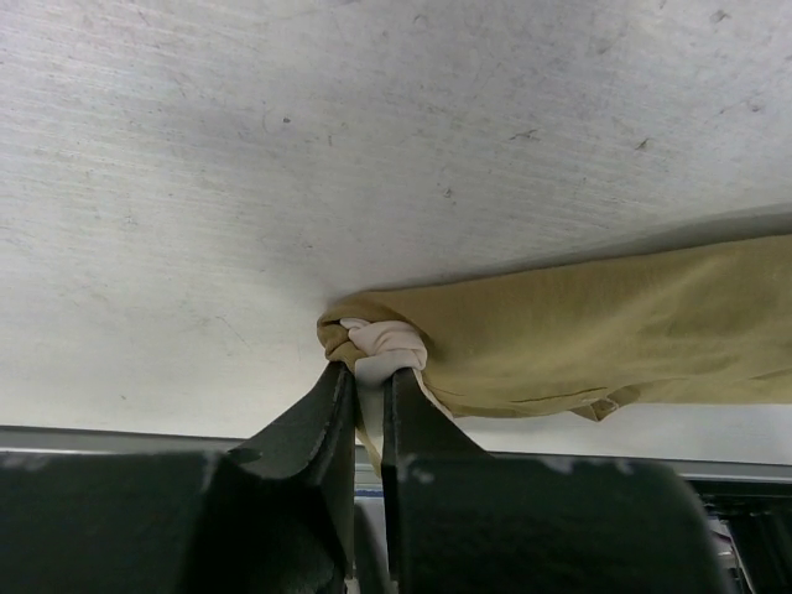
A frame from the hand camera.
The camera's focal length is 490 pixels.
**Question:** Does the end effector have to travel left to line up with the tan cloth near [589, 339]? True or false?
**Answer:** False

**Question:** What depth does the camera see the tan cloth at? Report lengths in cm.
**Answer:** Roughly 14.0 centimetres from the viewpoint.

